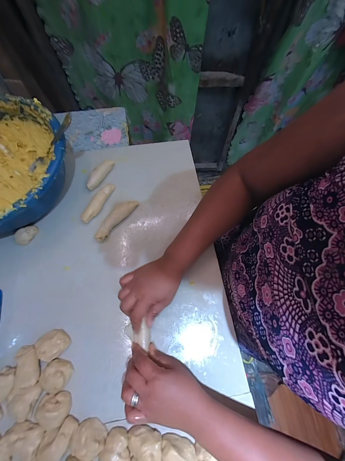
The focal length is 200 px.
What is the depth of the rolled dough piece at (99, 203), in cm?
45.6
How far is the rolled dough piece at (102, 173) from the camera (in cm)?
49.3
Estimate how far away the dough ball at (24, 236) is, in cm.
42.5
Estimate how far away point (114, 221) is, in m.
0.430
